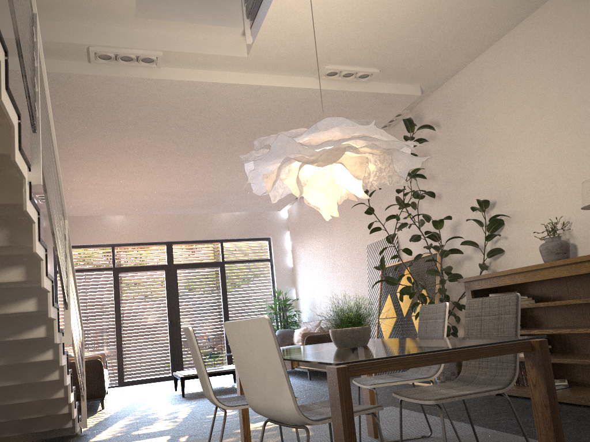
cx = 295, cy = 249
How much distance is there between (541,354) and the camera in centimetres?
218

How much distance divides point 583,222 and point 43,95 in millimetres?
4285

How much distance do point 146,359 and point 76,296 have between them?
19.6 ft

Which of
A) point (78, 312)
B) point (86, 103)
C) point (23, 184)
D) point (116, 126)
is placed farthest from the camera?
point (116, 126)

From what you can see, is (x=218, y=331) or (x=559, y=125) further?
(x=218, y=331)

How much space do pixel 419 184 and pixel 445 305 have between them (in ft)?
12.2

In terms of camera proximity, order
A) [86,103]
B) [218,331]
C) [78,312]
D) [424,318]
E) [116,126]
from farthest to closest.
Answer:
1. [218,331]
2. [116,126]
3. [86,103]
4. [78,312]
5. [424,318]

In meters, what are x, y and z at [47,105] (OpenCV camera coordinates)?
(-1.60, -0.93, 3.30)

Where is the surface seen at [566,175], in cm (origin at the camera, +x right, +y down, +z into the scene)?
(242, -66, 455)

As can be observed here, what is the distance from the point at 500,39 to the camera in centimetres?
523

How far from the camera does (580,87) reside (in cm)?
437

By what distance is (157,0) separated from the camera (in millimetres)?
4691

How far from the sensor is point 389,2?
443cm

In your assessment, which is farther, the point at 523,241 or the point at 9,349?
the point at 523,241

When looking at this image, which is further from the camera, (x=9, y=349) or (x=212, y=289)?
(x=212, y=289)

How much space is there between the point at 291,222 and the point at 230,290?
207 centimetres

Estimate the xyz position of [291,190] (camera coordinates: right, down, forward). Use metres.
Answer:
(-0.02, -0.33, 2.88)

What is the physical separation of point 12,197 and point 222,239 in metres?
8.66

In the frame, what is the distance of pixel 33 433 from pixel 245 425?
2.63 metres

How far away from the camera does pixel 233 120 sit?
6268 millimetres

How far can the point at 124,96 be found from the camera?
17.6ft

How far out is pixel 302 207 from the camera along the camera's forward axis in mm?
10915

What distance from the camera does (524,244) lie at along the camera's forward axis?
5060mm
